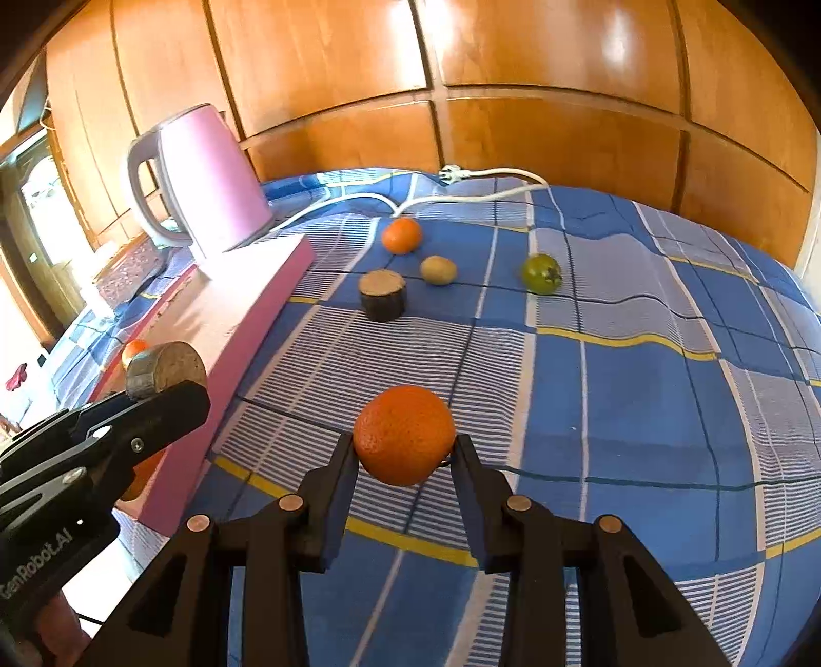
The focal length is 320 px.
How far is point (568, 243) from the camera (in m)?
0.274
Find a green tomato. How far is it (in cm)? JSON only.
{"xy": [540, 269], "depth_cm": 22.1}
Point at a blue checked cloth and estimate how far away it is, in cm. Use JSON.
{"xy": [654, 392], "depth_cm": 15.3}
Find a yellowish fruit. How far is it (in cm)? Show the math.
Position in the image: (437, 269)
Edge pixels: (419, 270), (456, 270)
Apparent size = 456 − 419 = 37 px
Physical size ≈ 3.1 cm
Depth = focal length × physical size ÷ apparent size = 320 × 3.1 ÷ 37 = 26.8 cm
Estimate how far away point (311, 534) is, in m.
0.069
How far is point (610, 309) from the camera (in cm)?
20.9
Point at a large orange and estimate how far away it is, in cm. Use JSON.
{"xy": [403, 431], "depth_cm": 10.2}
